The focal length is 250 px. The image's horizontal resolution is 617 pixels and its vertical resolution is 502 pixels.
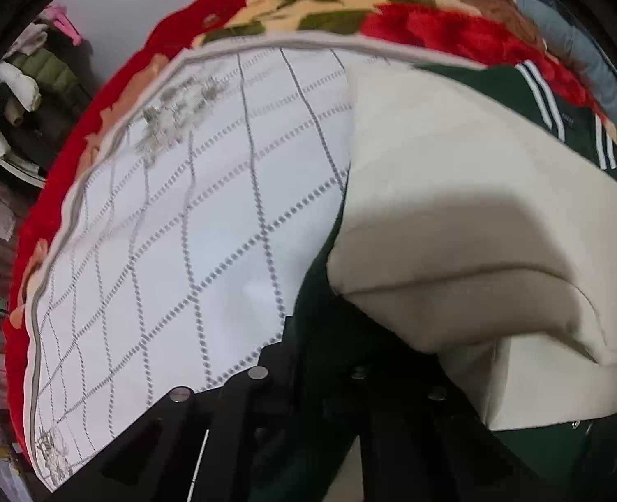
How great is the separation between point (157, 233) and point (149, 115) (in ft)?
0.77

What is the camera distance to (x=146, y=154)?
0.25m

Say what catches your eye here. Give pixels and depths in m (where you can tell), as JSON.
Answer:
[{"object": "green varsity jacket", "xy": [574, 127]}, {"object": "white quilted mat", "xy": [188, 233], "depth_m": 0.193}]

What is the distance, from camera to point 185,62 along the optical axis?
1.074 feet

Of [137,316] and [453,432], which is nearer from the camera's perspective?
[453,432]

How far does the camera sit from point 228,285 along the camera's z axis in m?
0.17

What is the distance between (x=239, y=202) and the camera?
19.4cm

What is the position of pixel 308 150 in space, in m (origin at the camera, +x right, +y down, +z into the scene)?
(0.001, -0.085, 0.201)

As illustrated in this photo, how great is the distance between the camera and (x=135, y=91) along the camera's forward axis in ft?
1.08

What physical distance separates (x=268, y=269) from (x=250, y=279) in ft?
0.05

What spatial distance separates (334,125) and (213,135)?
0.13 metres

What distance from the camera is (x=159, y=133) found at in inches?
10.19

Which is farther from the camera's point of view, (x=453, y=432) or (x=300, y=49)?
(x=300, y=49)

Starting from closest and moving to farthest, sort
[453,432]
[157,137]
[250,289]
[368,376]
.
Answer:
[453,432]
[368,376]
[250,289]
[157,137]

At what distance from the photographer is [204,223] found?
0.635ft

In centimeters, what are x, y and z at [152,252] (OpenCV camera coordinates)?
(-14.0, 0.0, 19.4)

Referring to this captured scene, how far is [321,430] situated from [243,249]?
0.435 ft

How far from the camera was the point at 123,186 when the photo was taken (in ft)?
0.78
